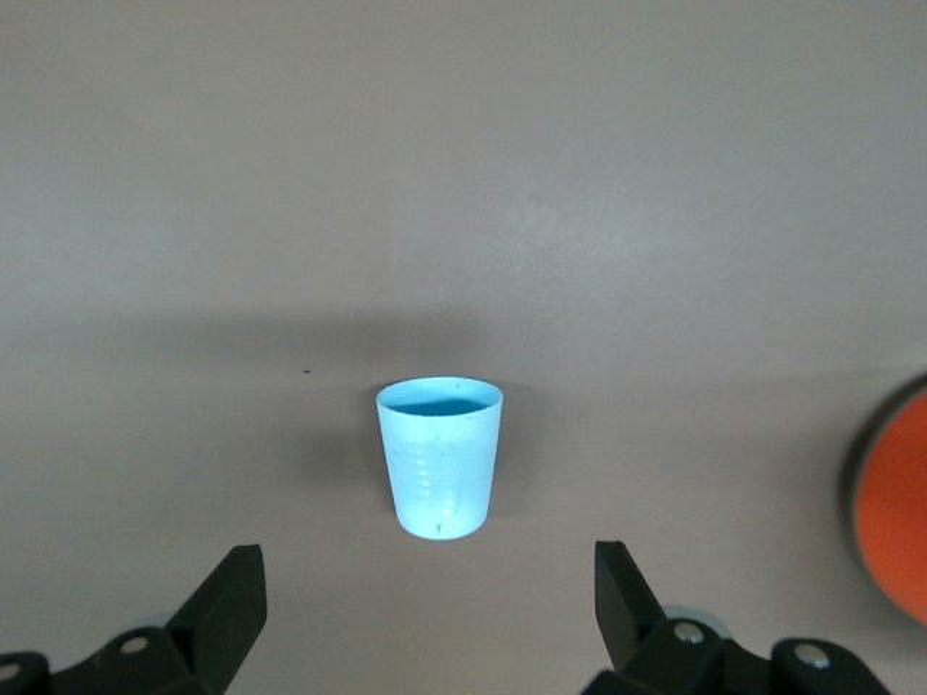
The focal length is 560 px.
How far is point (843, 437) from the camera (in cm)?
35.7
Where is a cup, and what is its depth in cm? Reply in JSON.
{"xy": [441, 458], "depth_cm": 30.0}
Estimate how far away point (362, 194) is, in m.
0.345
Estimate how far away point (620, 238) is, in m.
0.344
